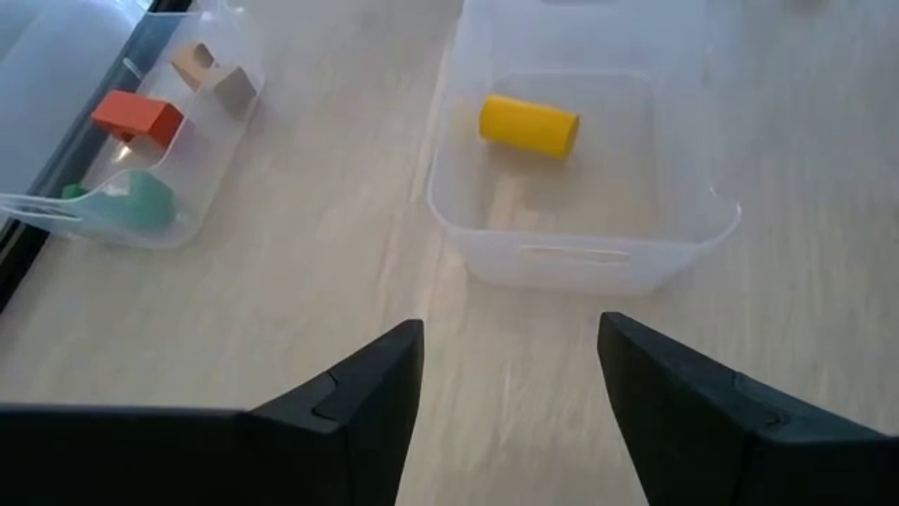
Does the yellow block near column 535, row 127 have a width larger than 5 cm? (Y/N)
N
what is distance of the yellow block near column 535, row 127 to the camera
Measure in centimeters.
28.9 cm
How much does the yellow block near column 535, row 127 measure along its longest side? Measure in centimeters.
6.3 cm
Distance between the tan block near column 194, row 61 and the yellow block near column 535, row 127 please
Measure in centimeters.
28.0 cm
